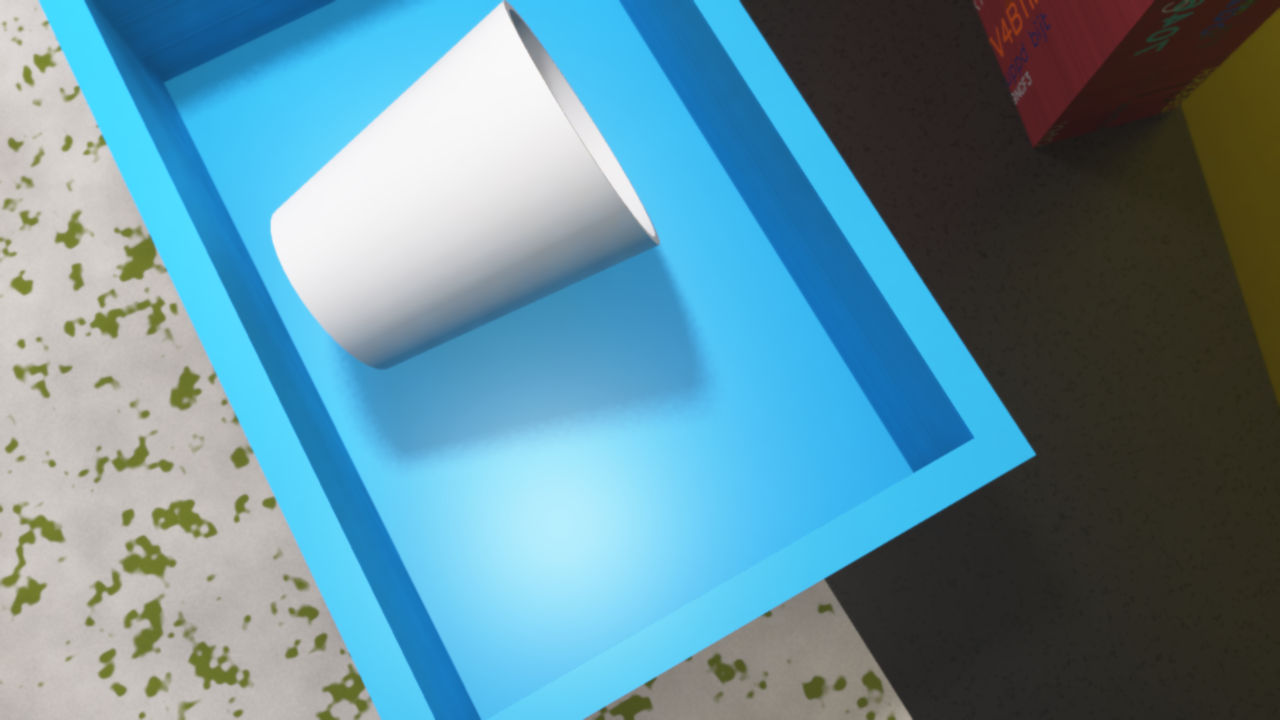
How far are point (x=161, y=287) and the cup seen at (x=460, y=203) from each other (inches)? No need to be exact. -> 6 inches
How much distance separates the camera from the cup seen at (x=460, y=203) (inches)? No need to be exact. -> 12 inches
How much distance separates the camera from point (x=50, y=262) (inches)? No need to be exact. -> 16 inches
